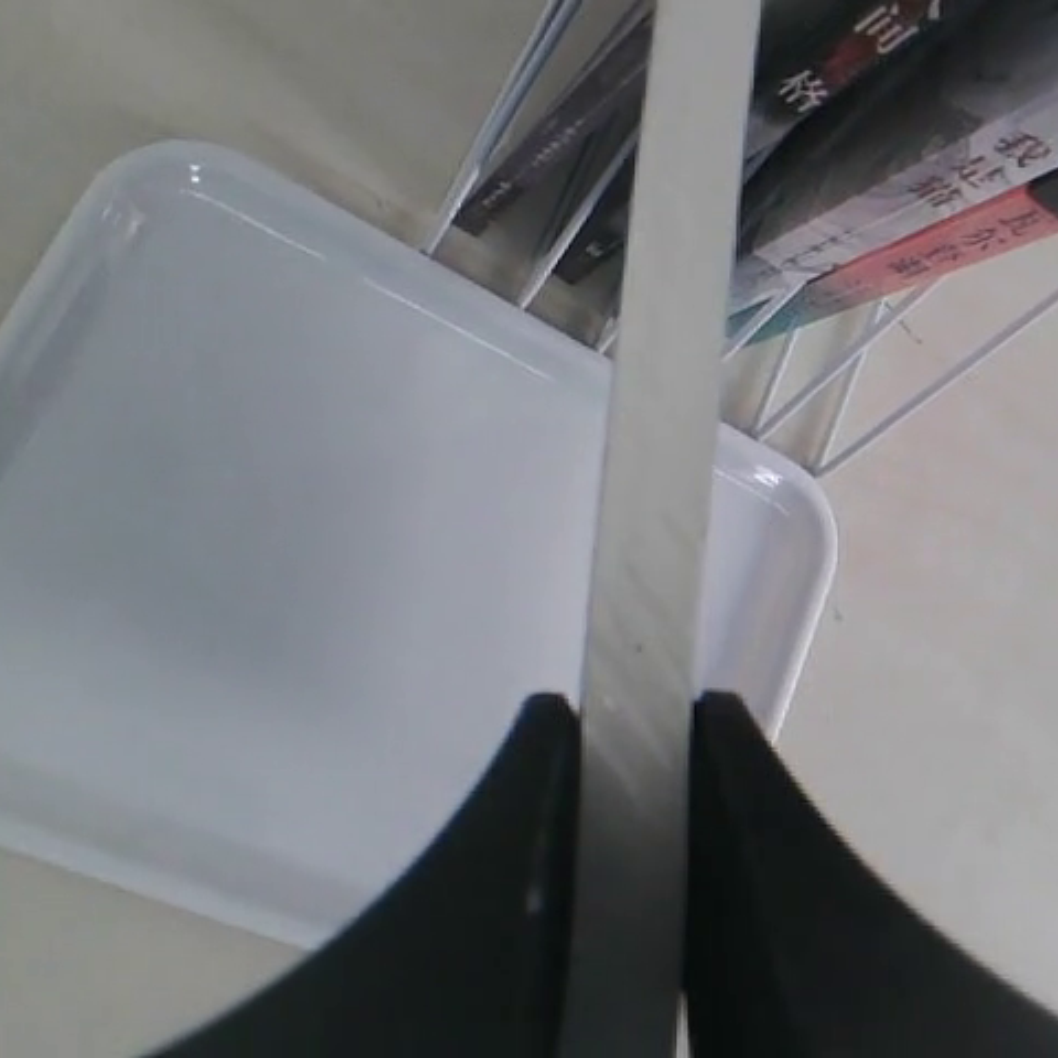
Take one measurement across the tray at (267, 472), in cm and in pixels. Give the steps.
True size ~ 19.8 cm
Edges: (87, 873), (421, 257)
Apparent size = sqrt((421 - 87)**2 + (873 - 257)**2) = 701 px
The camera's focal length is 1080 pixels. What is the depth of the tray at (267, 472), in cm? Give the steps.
Depth = focal length * true size / apparent size = 1080 * 19.8 / 701 = 30.5 cm
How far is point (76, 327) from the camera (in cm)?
30.3
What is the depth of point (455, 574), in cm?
33.7
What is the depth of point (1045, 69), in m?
0.202
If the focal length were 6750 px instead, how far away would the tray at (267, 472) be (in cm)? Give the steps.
Depth = focal length * true size / apparent size = 6750 * 19.8 / 701 = 190.7 cm
